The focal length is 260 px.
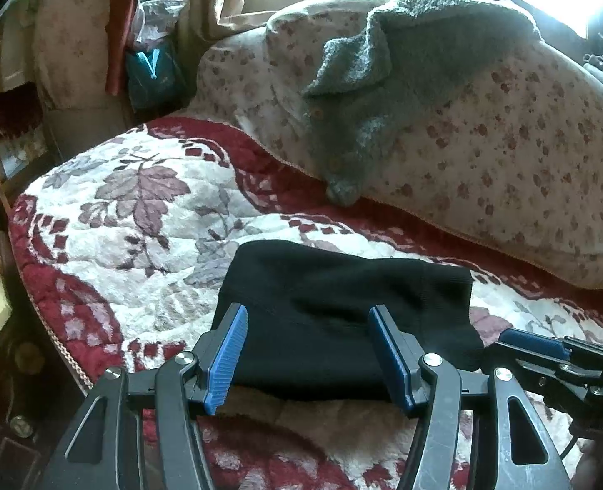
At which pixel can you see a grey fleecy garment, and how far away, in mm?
(393, 81), 401 mm

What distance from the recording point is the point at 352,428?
168 millimetres

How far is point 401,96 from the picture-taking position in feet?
1.32

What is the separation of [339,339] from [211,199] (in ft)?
1.01

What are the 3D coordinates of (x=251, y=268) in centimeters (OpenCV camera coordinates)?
(-4.6, 2.1, 23.0)

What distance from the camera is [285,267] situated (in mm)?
238

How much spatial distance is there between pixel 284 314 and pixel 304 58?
22.68 inches

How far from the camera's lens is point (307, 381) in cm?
14.4

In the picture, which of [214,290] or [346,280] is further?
[214,290]

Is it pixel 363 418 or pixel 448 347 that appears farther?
pixel 363 418

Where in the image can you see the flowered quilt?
[143, 198]

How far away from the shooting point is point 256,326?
0.609ft

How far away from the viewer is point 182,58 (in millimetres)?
687

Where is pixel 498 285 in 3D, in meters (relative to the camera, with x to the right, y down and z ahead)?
(0.310, 0.063, 0.313)

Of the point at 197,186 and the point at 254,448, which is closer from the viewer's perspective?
the point at 254,448

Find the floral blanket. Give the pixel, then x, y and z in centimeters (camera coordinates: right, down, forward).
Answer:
(122, 226), at (-23.9, -2.5, 28.3)

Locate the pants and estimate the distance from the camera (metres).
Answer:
[343, 318], 0.201 metres

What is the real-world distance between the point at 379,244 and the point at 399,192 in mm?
152

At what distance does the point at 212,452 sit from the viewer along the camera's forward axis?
14.8 cm

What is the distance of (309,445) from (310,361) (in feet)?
0.26

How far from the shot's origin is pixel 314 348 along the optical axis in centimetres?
17.2
